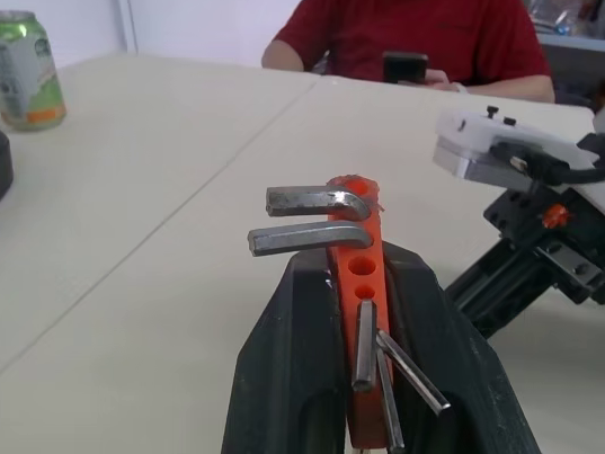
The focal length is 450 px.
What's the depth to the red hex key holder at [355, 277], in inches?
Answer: 3 in
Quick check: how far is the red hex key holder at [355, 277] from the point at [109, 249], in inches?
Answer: 11 in
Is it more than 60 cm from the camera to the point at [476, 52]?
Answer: yep
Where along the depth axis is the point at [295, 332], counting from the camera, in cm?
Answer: 7 cm
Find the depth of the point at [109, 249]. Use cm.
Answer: 31 cm
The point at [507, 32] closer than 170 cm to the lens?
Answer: yep
